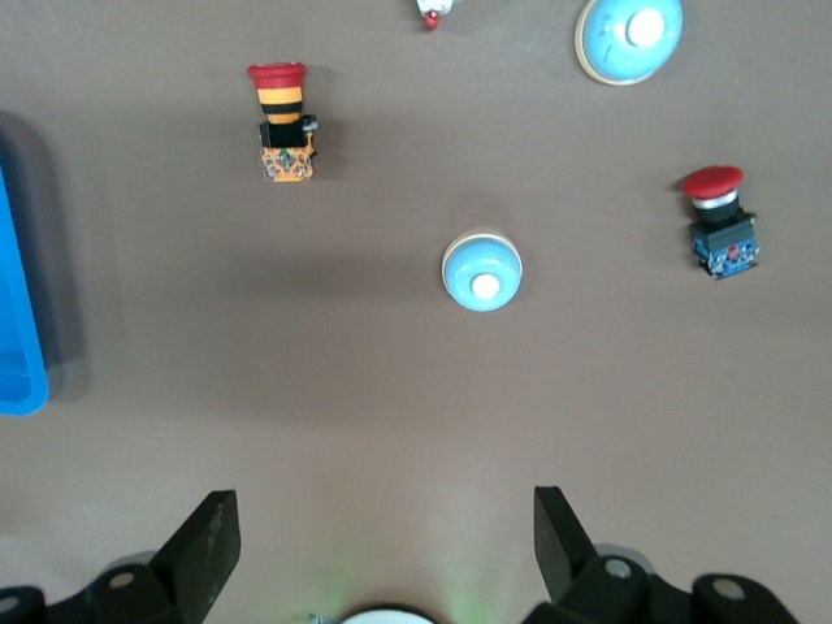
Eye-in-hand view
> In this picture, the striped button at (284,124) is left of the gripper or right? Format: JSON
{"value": "left"}
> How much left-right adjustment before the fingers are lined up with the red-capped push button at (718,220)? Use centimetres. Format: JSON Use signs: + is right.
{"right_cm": 23.1}
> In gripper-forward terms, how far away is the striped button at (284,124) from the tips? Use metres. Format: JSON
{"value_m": 0.202}
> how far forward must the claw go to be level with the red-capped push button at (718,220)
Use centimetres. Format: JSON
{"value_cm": 21.2}
